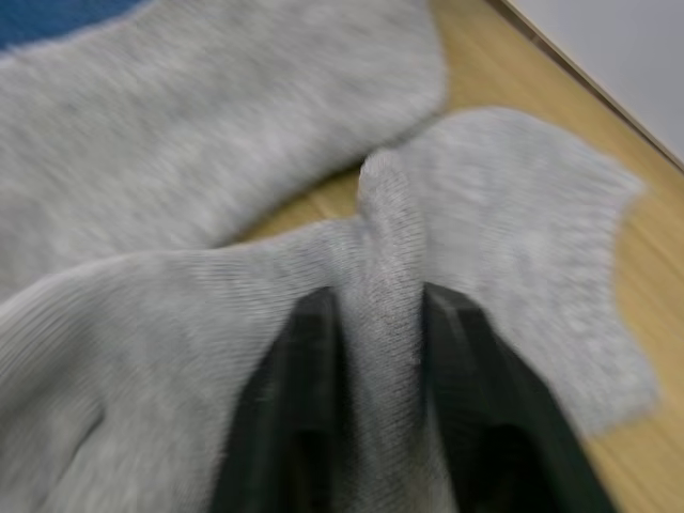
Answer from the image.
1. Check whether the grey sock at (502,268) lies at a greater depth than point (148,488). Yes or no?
Yes.
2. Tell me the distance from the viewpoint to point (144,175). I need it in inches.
Roughly 4.2 in.
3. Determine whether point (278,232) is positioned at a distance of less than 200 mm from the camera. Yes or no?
Yes.
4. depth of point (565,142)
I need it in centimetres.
Roughly 14.0 cm.
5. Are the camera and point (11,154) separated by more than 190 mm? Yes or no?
No.
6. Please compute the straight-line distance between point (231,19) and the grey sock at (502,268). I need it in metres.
Roughly 0.106 m.
